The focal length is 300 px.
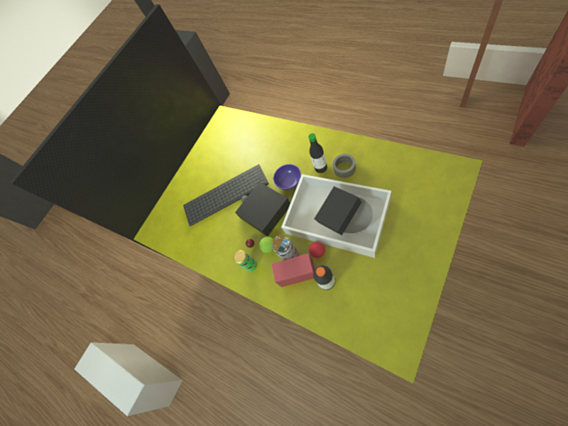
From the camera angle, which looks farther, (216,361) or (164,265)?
(164,265)

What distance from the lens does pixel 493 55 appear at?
6.651 ft

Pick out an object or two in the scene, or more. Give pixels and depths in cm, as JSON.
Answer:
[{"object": "bottle", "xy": [324, 277], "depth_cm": 105.9}, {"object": "ball", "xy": [317, 249], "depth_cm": 117.6}, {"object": "bowl", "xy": [287, 177], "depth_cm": 142.9}]

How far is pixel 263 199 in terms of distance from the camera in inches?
52.43

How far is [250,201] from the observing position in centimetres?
134.5

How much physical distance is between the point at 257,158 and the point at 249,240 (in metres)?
0.453

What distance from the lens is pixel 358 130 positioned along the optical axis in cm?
232.1

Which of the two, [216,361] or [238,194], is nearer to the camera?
[238,194]

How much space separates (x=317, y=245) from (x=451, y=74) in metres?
1.964

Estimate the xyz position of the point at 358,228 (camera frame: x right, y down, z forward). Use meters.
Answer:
(0.300, 0.065, 1.223)

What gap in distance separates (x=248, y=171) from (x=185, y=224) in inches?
15.80

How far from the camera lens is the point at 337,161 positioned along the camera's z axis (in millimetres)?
1361

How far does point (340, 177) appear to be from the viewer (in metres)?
1.351

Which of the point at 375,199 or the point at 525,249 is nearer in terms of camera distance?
the point at 375,199

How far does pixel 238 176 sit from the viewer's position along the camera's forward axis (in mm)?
1492

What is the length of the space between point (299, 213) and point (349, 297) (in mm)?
415

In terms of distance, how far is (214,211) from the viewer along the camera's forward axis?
144.7cm

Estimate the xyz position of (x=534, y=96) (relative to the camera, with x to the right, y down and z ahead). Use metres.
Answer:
(1.417, -0.659, 1.706)
